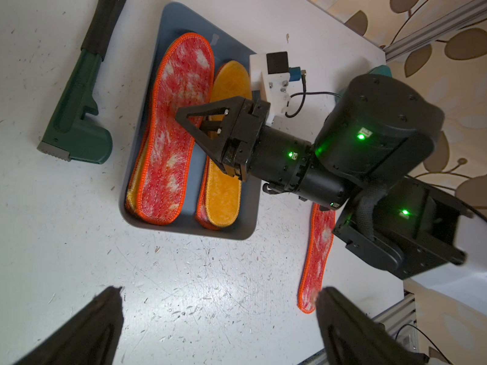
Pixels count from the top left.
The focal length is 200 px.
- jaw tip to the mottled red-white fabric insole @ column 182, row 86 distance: 10 inches
